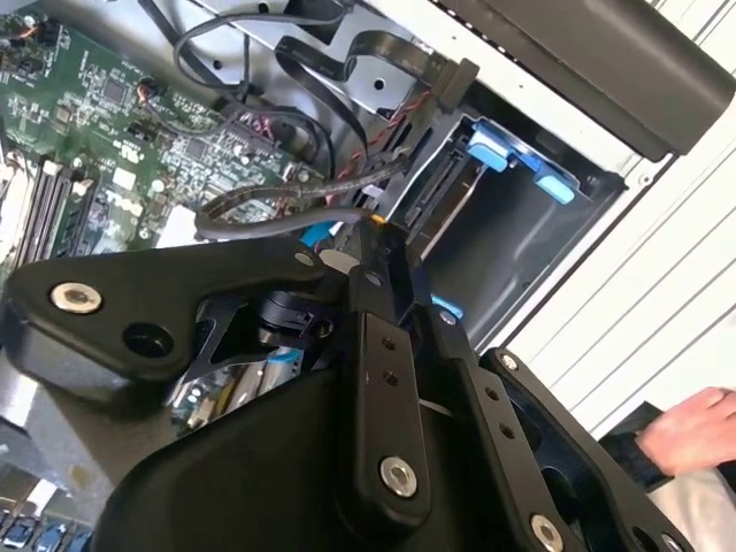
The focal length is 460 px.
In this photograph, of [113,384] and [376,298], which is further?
[376,298]

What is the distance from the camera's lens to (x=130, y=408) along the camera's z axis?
0.067 meters

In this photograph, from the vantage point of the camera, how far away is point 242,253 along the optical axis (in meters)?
0.101

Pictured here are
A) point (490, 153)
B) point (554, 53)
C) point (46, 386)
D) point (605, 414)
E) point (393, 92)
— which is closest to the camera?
point (46, 386)

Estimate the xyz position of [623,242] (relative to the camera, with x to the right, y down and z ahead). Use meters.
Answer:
(0.207, -0.026, 0.364)

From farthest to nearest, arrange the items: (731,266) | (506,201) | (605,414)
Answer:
(605,414) > (731,266) > (506,201)

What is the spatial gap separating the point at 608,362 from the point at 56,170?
18.72 inches

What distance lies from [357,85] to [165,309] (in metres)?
0.174

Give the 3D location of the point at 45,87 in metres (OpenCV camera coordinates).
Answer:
(-0.208, -0.120, 0.291)

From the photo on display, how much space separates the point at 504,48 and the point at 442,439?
12.4 cm

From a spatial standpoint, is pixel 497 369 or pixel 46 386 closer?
pixel 46 386

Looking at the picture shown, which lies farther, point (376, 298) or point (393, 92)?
point (393, 92)

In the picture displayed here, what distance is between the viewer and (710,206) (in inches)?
13.73

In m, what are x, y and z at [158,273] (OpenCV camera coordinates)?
(-0.038, 0.000, 0.083)

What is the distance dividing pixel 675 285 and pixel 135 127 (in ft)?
1.440

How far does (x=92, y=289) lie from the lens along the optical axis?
2.81 inches

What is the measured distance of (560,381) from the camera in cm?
43.3

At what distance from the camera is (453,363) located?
0.342 ft

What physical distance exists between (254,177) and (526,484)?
0.932ft

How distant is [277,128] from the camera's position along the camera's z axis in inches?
12.05

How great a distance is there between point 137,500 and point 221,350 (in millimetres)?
50

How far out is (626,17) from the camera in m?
0.145

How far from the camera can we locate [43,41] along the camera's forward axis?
27.9 cm
